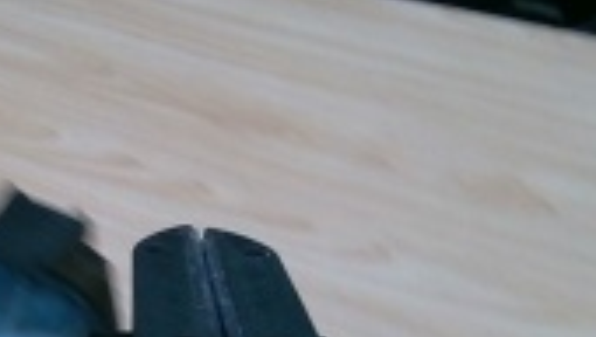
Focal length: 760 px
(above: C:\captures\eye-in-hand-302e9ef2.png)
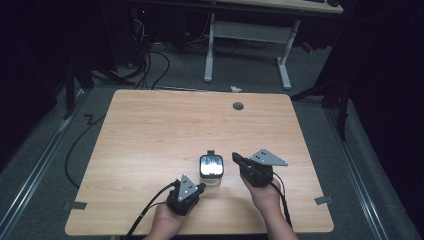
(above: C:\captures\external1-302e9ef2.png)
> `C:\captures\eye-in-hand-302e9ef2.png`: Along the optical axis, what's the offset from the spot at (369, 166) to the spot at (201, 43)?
~9.2 centimeters
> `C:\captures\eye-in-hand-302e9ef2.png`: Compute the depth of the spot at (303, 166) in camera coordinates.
~35.6 centimeters
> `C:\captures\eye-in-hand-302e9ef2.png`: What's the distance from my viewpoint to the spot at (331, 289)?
~29.1 centimeters
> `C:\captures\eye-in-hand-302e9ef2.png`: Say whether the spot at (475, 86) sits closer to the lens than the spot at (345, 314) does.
no
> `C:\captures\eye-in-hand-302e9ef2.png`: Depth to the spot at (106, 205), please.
~32.0 centimeters
